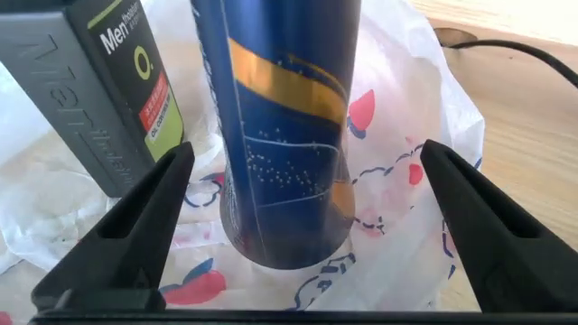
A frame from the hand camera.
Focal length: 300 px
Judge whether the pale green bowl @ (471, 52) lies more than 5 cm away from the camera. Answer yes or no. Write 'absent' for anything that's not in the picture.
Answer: absent
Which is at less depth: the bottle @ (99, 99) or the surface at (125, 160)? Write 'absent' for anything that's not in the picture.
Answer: When the bottle @ (99, 99) and the surface at (125, 160) are compared by distance to the camera, the closer is the bottle @ (99, 99).
